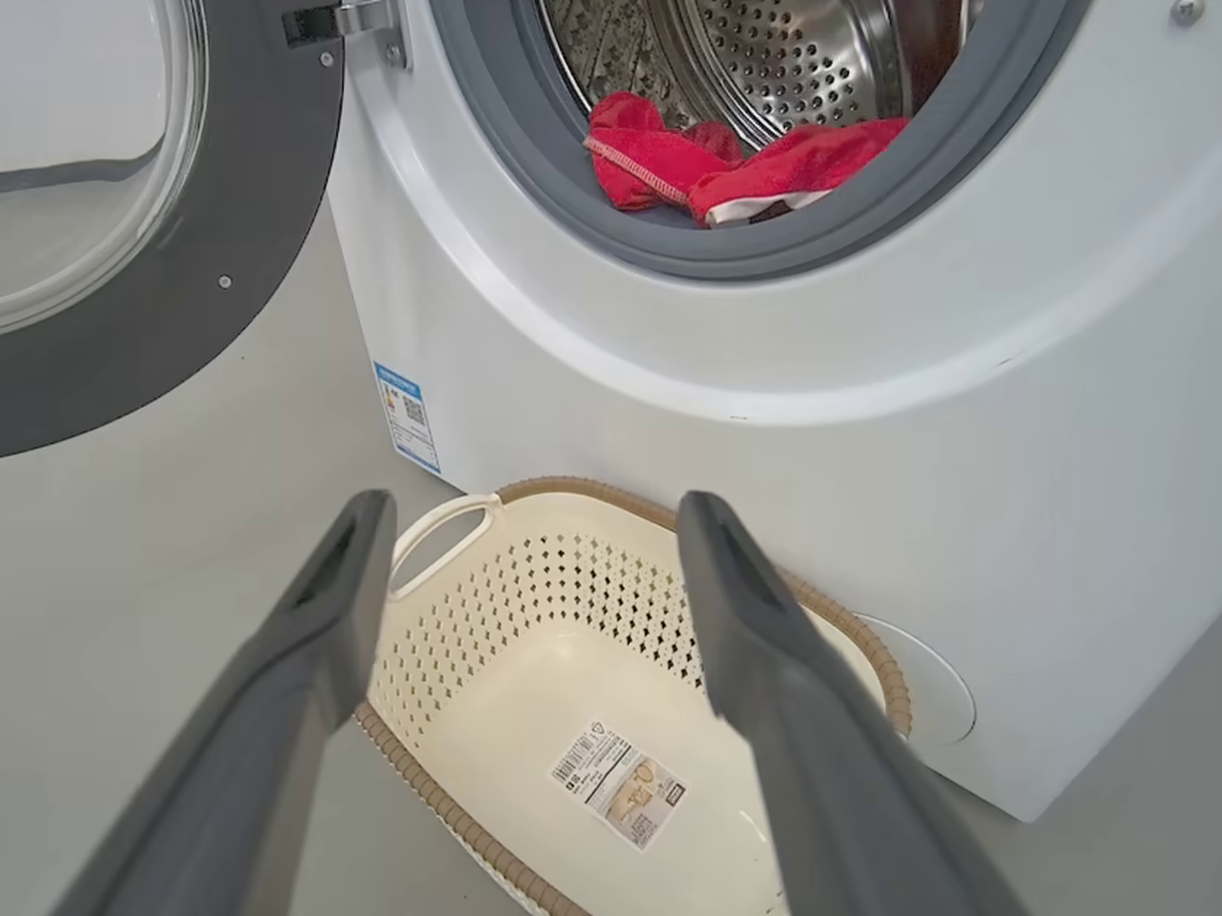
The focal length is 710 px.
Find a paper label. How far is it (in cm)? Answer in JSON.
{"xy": [613, 779], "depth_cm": 49.5}
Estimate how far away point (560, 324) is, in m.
0.494
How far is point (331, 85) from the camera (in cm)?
44.5
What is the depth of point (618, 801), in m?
0.481
